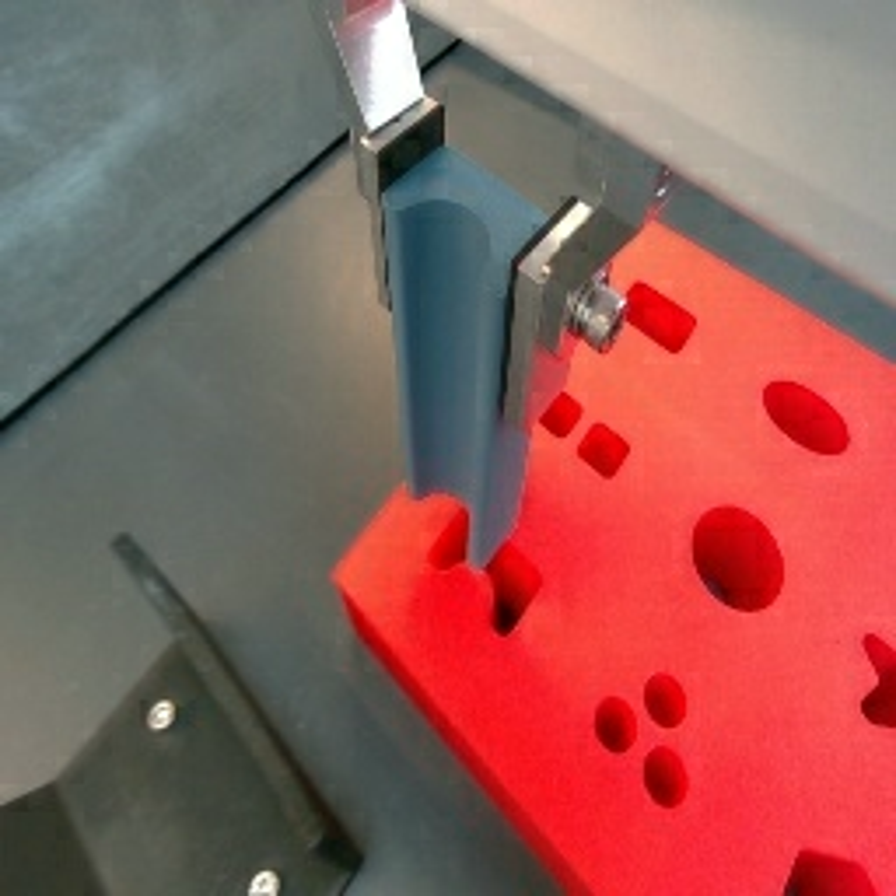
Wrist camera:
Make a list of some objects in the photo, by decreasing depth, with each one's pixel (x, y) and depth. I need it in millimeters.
1. black metal bracket: [183, 789]; 233 mm
2. red block with holes: [677, 670]; 201 mm

